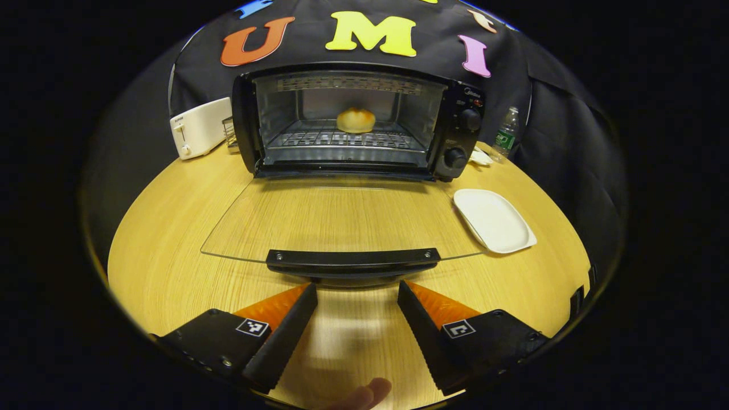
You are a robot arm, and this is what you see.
Can the camera see the door handle right now? Return a boolean.
True
depth from camera for the spot at pixel [273, 211]
I need it in cm. Round it. Tell me briefly.
Depth: 21cm.
Can you see the electric oven? Return a boolean.
True
Check if the spot at pixel [323, 305] is closer to camera than the white plate. Return a boolean.
True
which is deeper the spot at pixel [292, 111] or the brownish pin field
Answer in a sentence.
This photo doesn't show any brownish pin field.
